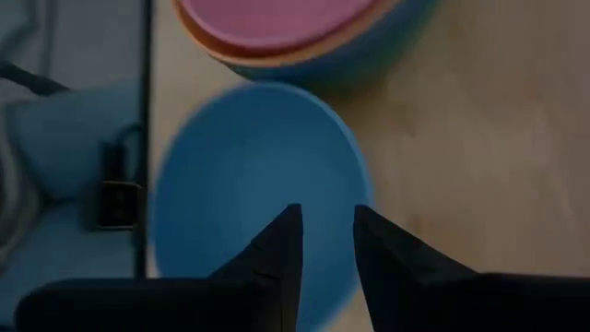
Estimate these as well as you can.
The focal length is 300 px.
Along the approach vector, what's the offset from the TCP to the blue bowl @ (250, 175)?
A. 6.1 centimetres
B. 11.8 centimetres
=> B
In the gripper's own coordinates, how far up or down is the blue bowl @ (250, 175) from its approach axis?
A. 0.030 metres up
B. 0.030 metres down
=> B
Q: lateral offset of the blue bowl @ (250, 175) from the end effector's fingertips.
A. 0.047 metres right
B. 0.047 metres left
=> B
